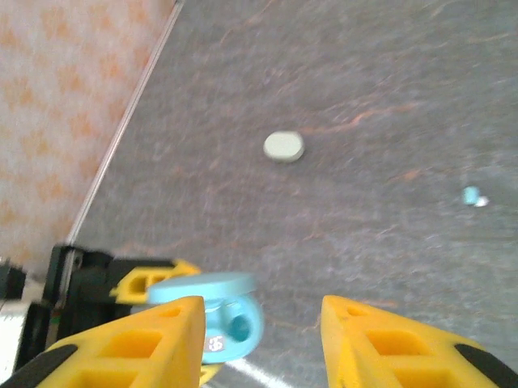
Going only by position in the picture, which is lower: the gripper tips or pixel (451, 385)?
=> pixel (451, 385)
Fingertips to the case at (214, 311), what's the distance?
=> 104 mm
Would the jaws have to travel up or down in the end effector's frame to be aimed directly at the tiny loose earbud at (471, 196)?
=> down
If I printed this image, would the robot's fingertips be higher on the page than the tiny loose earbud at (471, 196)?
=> no
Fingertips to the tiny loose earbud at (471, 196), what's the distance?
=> 380 mm
